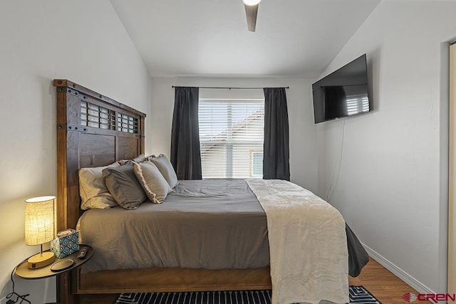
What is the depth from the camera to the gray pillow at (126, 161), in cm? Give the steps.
Edge pixels: (119, 164), (146, 156)
True span across the view ≈ 31.6 cm
Span in pixels = √((146 − 119)² + (164 − 156)²) = 28 px
Focal length ≈ 230 px
Depth = focal length × true span / span in pixels = 230 × 31.6 / 28 = 259.6 cm
